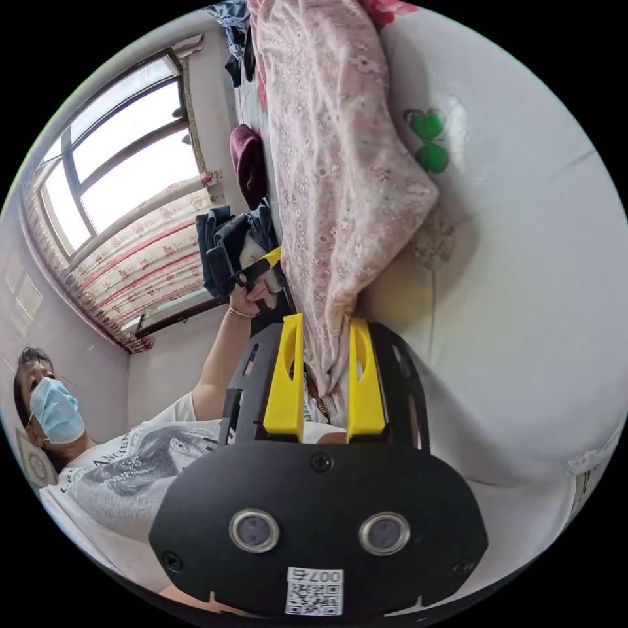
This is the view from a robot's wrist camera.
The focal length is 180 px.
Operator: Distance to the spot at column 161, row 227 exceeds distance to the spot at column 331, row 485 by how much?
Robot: 47.0 inches
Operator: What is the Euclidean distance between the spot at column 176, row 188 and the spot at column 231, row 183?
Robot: 19.1 inches
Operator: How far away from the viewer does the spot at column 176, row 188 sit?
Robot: 40.7 inches
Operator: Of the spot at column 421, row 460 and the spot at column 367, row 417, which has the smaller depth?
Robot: the spot at column 421, row 460
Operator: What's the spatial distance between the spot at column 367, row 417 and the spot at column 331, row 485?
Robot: 1.2 inches
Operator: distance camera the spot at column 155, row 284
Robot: 62.6 inches
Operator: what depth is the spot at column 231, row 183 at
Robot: 48.8 inches
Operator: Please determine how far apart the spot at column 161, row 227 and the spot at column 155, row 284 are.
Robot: 27.4 inches
